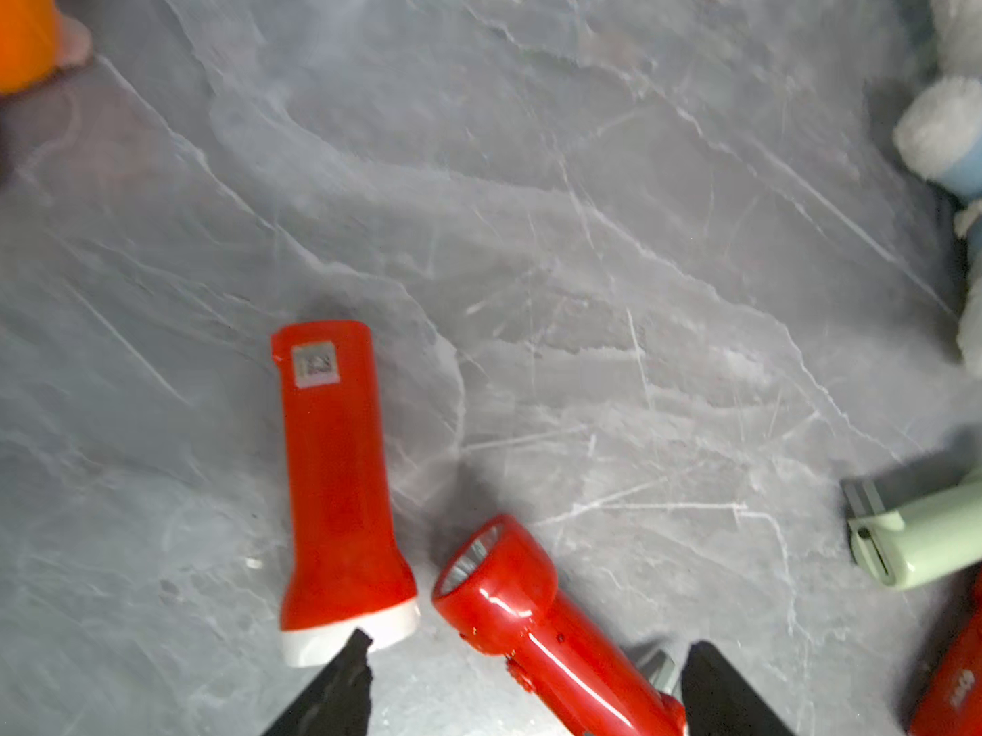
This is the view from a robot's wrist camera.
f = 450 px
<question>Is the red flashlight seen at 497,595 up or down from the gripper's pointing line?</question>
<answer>Go down.</answer>
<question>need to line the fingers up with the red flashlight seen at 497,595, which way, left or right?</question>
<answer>Left, I think.</answer>
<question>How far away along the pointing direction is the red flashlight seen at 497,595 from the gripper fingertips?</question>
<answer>About 5.8cm.</answer>
